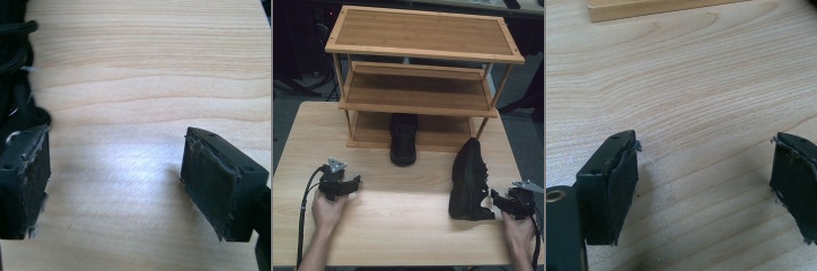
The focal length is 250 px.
<question>How far is the spot at column 57, row 204 from the spot at column 199, row 84? [meters] No need to be exact. Answer in JSON.</question>
<answer>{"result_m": 0.10}</answer>
<question>How far into the scene is the spot at column 199, row 84, counting from the camera? [meters] No need to be exact. Answer in JSON.</question>
<answer>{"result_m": 0.15}</answer>
<question>Need depth of the spot at column 57, row 204 from the camera. [meters] No need to be exact. Answer in JSON.</question>
<answer>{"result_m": 0.11}</answer>
<question>From the camera's point of view, is the spot at column 122, row 188 or the spot at column 158, row 13 farther away? Answer in JSON.</question>
<answer>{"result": "spot at column 158, row 13"}</answer>
